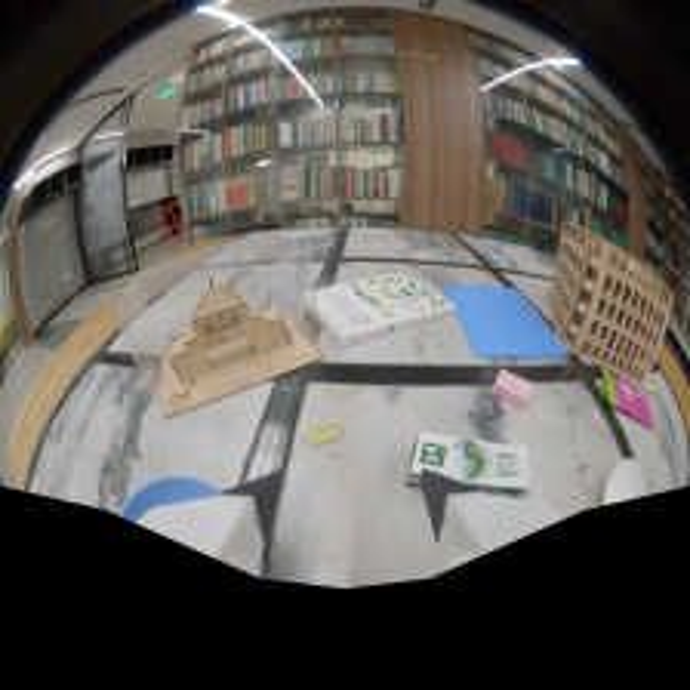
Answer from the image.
Query: Which has the lower depth value, the blue bowl located at (158, 497) or the book located at (377, 303)?
Result: the blue bowl
Query: distance camera the spot at (281, 251)
Result: 39.3 centimeters
Query: Tell me the distance from the viewpoint to the marbled grey tabletop located at (355, 485).
Result: 26.6 centimeters
Query: How much distance separates the camera from the wooden model building located at (223, 346)?
Result: 37.5 centimeters
Query: Please identify which of the green-white box located at (466, 460) and the pink eraser located at (512, 389) is nearest the camera.
Result: the green-white box
